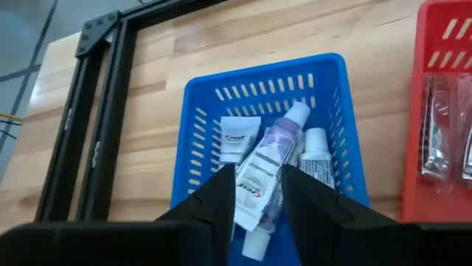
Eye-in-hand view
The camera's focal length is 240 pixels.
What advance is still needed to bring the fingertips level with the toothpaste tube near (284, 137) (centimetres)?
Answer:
Around 7 cm.
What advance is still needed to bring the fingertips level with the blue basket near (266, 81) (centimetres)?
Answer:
Around 8 cm.
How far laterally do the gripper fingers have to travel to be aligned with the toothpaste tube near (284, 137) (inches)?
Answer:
1 in to the right.
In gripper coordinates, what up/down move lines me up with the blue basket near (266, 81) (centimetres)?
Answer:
3 cm up.
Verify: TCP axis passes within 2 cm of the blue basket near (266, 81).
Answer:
Nope.
